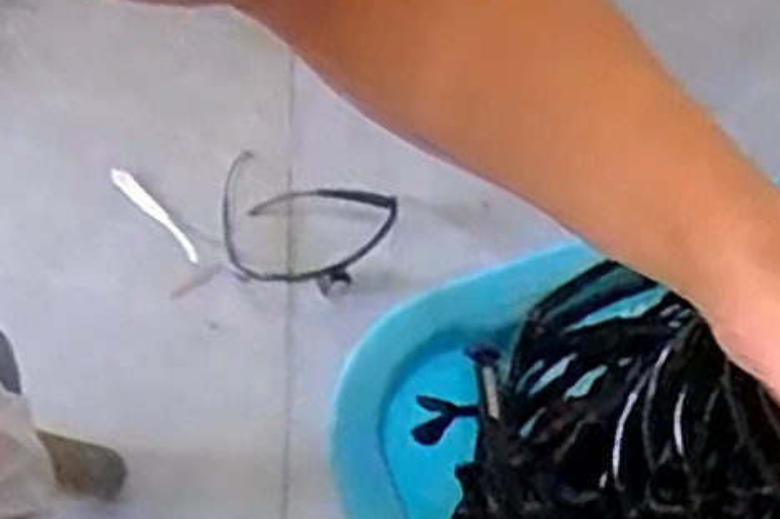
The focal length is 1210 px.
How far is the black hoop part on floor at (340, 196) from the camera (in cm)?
103.2
